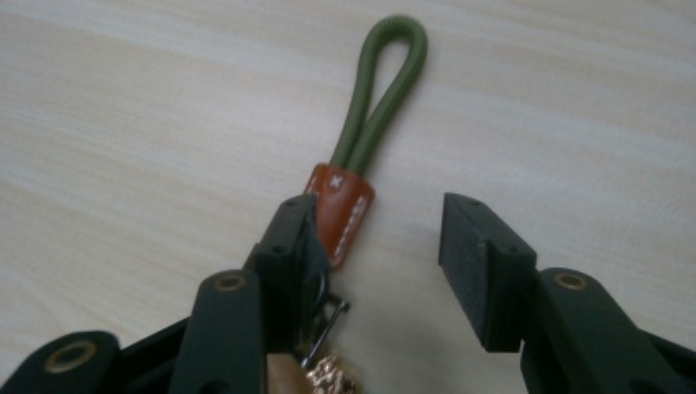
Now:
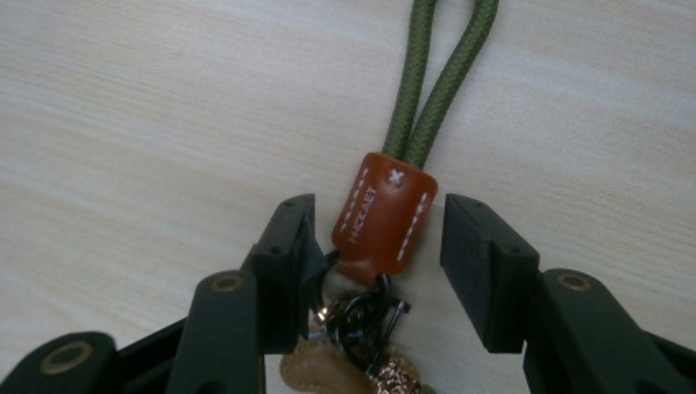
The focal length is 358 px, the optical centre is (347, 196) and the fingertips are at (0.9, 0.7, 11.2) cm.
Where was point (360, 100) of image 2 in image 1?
[316, 127]
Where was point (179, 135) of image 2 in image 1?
[170, 153]
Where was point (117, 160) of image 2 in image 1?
[116, 172]
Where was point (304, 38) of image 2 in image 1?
[277, 80]
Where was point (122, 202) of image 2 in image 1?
[114, 208]
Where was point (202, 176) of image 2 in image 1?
[184, 187]
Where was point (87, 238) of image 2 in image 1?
[78, 238]
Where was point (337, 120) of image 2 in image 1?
[297, 141]
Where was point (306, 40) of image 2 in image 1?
[278, 81]
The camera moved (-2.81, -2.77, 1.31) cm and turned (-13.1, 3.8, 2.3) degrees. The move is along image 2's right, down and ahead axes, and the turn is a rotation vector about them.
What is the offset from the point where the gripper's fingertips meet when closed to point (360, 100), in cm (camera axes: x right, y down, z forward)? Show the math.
In image 1: (316, 127)
Lens distortion: small
With the camera's turn undone = (316, 127) rotated by (13.1, -3.8, -2.3) degrees = (284, 37)
Disparity in x = 284 − 360 = -76 px
Pixels from centre = 284 − 347 = -63 px
Depth = (focal length × move right − pixels from centre × move ahead) / disparity = (358 × (-2.81) − (-63) × 1.31) / (-76) = (-1005.98 − (-82.53)) / (-76) = -923.45 / (-76) = 12.2 cm
Right of the camera = (x − centre x) × depth / focal length = (360 − 347) × 12.2 / 358 = 0.4 cm
Down from the camera = (y − centre y) × depth / focal length = (100 − 196) × 12.2 / 358 = -3.3 cm
From the fingertips = (right, down, depth) − fingertips = (0.4, -3.3, 12.2) − (0.9, 0.7, 11.2) = (-0.5, -4.0, 1.0) cm
Between the fingers? no
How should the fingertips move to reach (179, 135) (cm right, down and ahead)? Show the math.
In image 1: (170, 153)
Lens distortion: small
With the camera's turn undone = (170, 153) rotated by (13.1, -3.8, -2.3) degrees = (125, 71)
Disparity in y = 71 − 135 = -64 px
Pixels from centre = 71 − 196 = -125 px
Depth = (focal length × move down − pixels from centre × move ahead) / disparity = (358 × (-2.77) − (-125) × 1.31) / (-64) = (-991.66 − (-163.75)) / (-64) = -827.91 / (-64) = 12.9 cm
Right of the camera = (x − centre x) × depth / focal length = (179 − 347) × 12.9 / 358 = -6.1 cm
Down from the camera = (y − centre y) × depth / focal length = (135 − 196) × 12.9 / 358 = -2.2 cm
From the fingertips = (right, down, depth) − fingertips = (-6.1, -2.2, 12.9) − (0.9, 0.7, 11.2) = (-7.0, -2.9, 1.7) cm
Between the fingers? no
